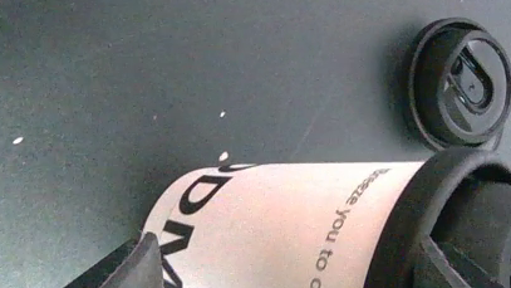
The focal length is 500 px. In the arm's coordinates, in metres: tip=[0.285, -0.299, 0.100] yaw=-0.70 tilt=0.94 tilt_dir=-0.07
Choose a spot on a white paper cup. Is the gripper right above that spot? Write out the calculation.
White paper cup: pixel (288, 257)
Going straight down, the gripper lands at: (76, 208)
Gap right in the picture ≈ 0.015 m
Gap up in the picture ≈ -0.003 m
Picture right, in the arm's axes = (cos(yaw), sin(yaw)) = (cos(-0.70), sin(-0.70)) = (0.765, -0.644)
Picture up, in the arm's axes = (-sin(yaw), cos(yaw)) = (0.644, 0.765)
Move = gap right × picture right + gap up × picture up = 0.015 × (0.765, -0.644) + (-0.003) × (0.644, 0.765) = (0.010, -0.012) m
New position = tip + move = (0.285, -0.299) + (0.010, -0.012) = (0.295, -0.311) m
Distance to move = √(0.010² + (-0.012)²) = 0.016 m
Lined up (within 0.02 m)? 0.016 < 0.02, so yes
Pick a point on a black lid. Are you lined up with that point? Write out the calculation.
Black lid: pixel (461, 73)
Going straight down, the gripper lands at: (76, 208)
Gap right in the picture ≈ 0.224 m
Gap up in the picture ≈ 0.058 m
Picture right, in the arm's axes = (cos(yaw), sin(yaw)) = (cos(-0.70), sin(-0.70)) = (0.765, -0.644)
Picture up, in the arm's axes = (-sin(yaw), cos(yaw)) = (0.644, 0.765)
Move = gap right × picture right + gap up × picture up = 0.224 × (0.765, -0.644) + 0.058 × (0.644, 0.765) = (0.209, -0.100) m
New position = tip + move = (0.285, -0.299) + (0.209, -0.100) = (0.494, -0.399) m
Distance to move = √(0.209² + (-0.100)²) = 0.232 m
Lined up (within 0.02 m)? 0.232 ≥ 0.02, so no
